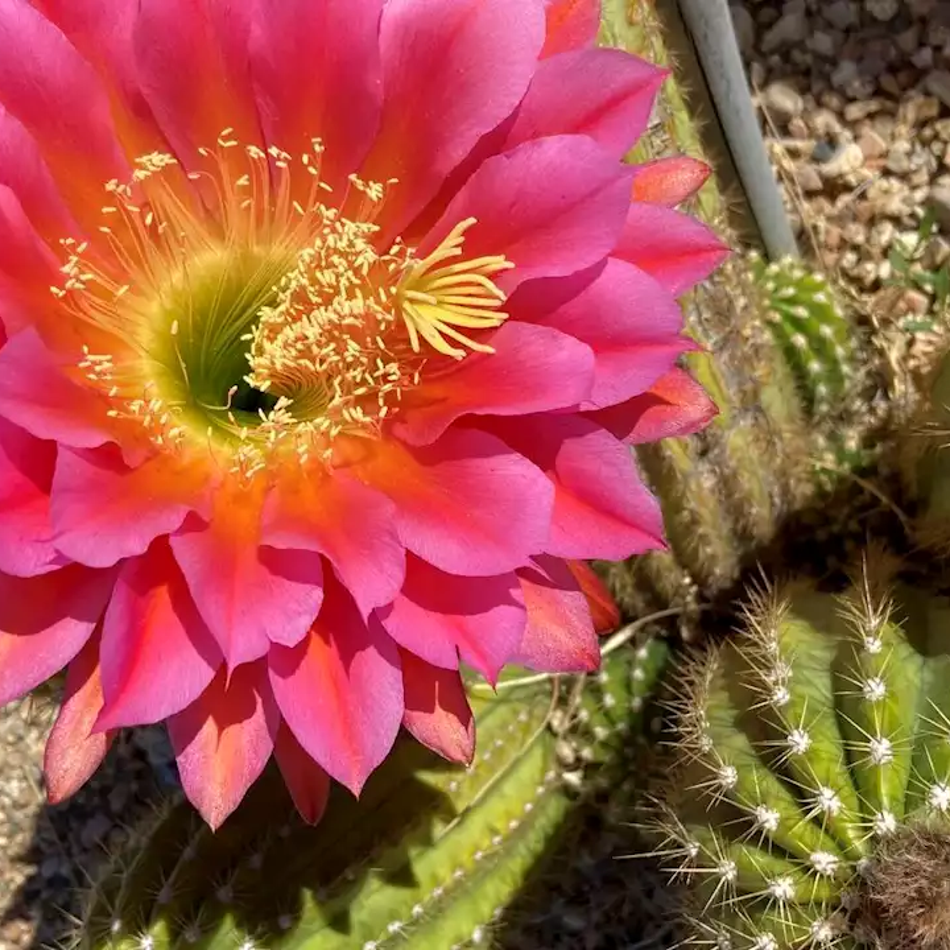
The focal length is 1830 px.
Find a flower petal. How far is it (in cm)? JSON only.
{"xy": [541, 209], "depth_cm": 27.8}
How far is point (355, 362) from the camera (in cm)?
31.3
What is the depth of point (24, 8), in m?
0.27
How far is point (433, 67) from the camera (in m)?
0.28
